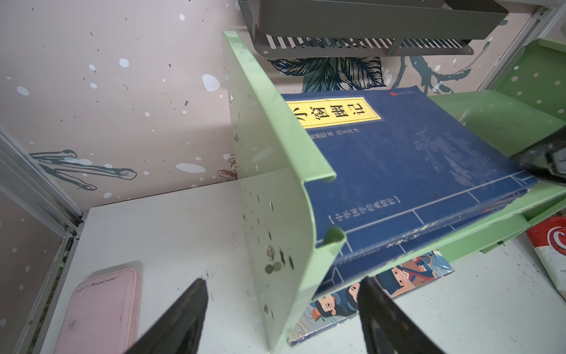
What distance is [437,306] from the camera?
0.375 m

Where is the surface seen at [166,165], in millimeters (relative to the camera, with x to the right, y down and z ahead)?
(-271, -15, 467)

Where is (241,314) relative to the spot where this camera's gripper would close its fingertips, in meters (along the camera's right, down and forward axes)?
(-0.068, 0.176, 0.246)

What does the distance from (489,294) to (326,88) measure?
526 millimetres

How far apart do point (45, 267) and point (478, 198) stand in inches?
26.65

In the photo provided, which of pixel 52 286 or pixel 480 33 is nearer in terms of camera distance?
pixel 480 33

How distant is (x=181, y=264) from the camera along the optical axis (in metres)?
0.385

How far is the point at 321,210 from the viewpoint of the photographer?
10.8 cm

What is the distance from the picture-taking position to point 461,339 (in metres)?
0.344

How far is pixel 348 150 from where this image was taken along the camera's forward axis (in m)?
0.141

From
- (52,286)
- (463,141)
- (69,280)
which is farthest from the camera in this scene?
(52,286)

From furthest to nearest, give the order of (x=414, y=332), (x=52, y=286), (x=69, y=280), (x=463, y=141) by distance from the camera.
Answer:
1. (x=52, y=286)
2. (x=69, y=280)
3. (x=463, y=141)
4. (x=414, y=332)

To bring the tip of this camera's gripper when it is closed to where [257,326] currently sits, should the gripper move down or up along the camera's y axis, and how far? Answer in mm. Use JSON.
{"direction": "down", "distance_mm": 187}

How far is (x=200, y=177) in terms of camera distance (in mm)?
521

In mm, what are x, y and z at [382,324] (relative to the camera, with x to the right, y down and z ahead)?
(38, 53, 74)

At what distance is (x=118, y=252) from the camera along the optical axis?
15.33 inches

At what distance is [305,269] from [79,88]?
452 millimetres

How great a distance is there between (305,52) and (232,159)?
32.6 cm

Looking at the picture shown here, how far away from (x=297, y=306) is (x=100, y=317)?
363 millimetres

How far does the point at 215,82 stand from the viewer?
1.286 ft

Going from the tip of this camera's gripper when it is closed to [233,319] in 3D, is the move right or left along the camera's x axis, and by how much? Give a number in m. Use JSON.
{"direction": "left", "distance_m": 0.080}

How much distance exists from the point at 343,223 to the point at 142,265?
0.426 metres

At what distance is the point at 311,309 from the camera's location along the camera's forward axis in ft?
0.723

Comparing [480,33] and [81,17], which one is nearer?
[81,17]

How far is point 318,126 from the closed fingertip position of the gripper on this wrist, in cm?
10.7

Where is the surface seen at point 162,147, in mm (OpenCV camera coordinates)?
(-262, -52, 438)

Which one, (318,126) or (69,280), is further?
(69,280)
